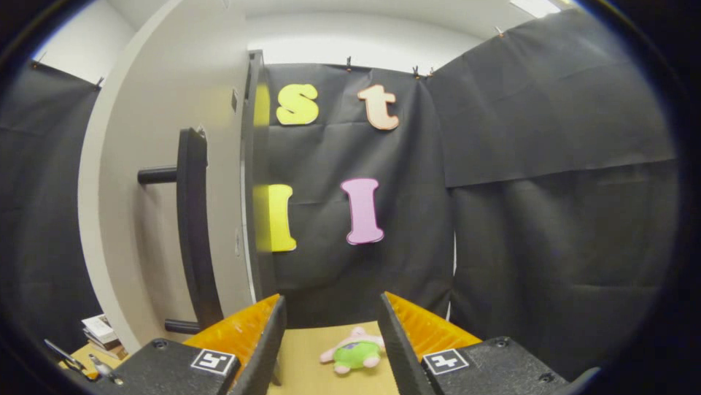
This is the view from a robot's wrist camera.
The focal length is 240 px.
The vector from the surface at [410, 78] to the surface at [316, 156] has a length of 24.2 inches.
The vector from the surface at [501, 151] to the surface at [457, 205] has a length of 12.1 inches.
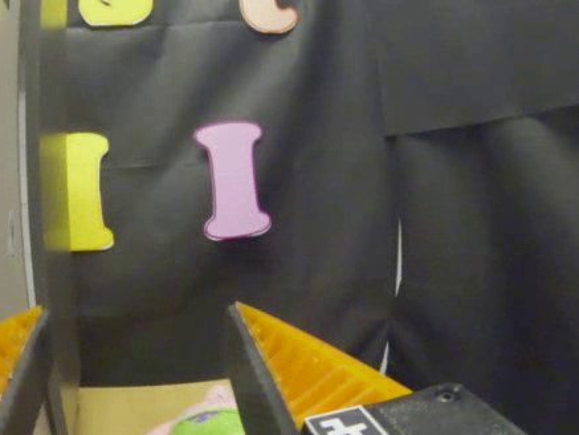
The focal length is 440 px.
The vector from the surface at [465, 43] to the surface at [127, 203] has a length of 30.7 inches.
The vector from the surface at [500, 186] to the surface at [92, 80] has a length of 34.1 inches.
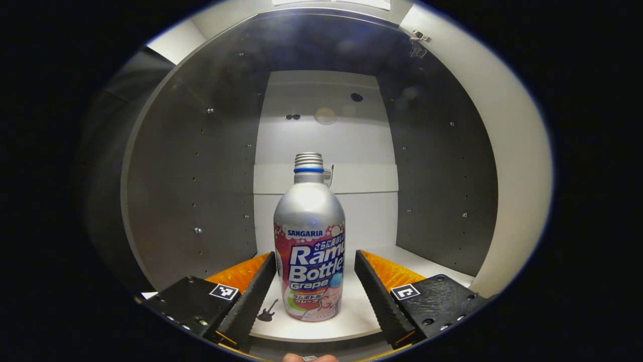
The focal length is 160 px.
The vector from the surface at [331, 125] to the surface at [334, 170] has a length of 5.2 inches.
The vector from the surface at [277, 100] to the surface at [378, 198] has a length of 15.1 inches.
